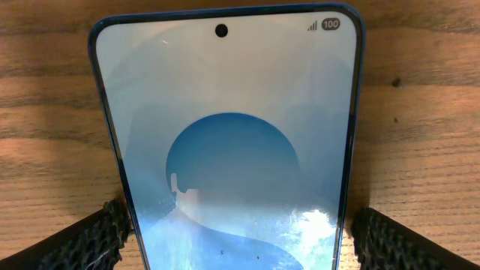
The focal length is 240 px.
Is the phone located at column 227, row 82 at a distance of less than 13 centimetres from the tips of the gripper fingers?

yes

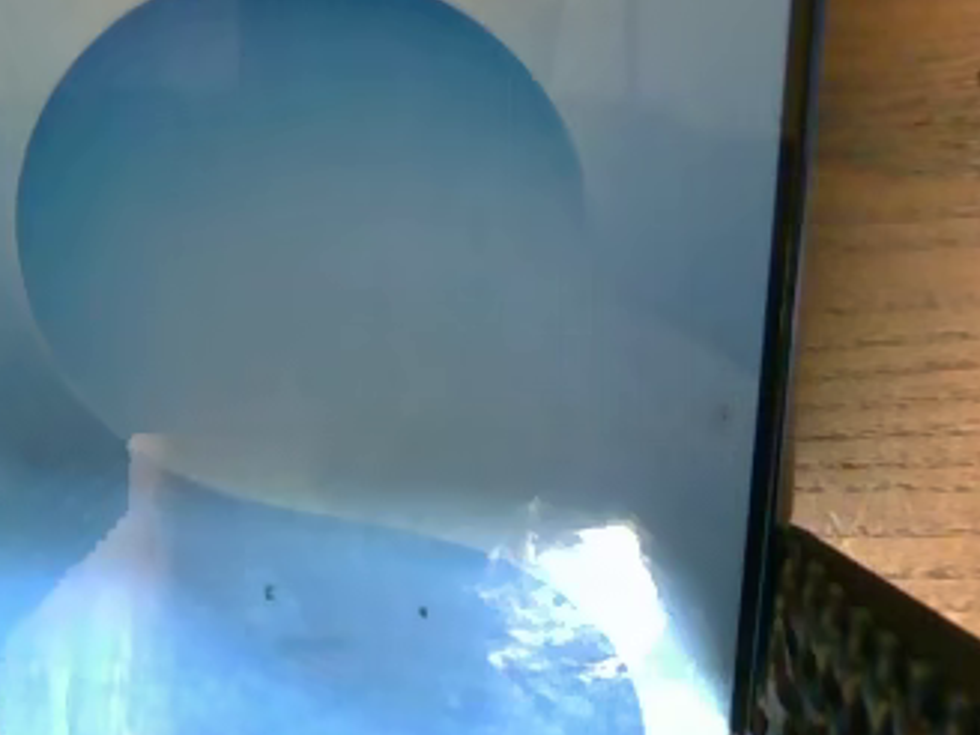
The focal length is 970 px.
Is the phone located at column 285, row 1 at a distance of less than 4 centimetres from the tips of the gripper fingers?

no

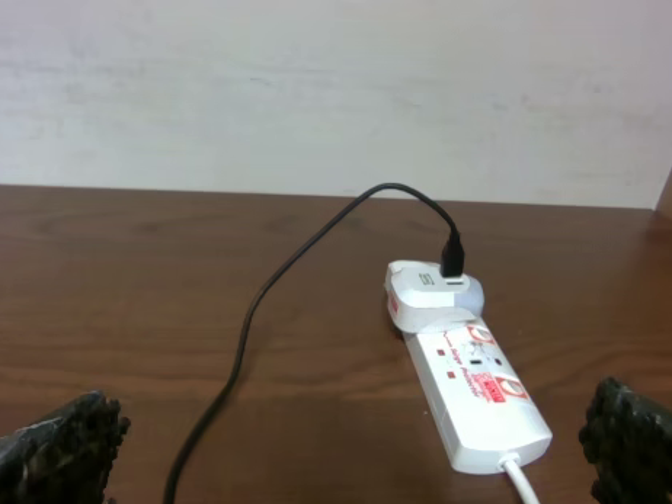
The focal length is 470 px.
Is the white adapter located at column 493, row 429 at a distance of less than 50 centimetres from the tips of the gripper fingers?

yes

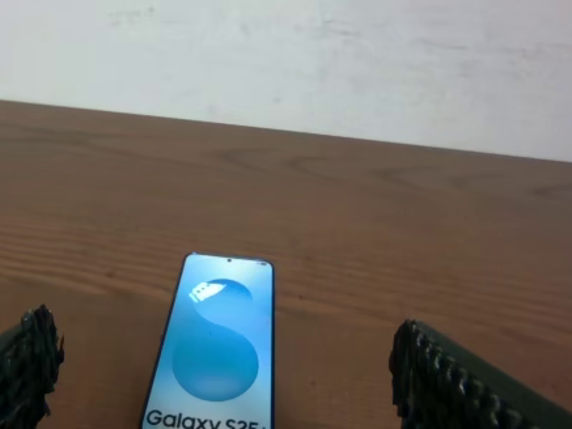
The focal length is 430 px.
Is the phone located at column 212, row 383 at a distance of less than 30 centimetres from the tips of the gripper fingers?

yes

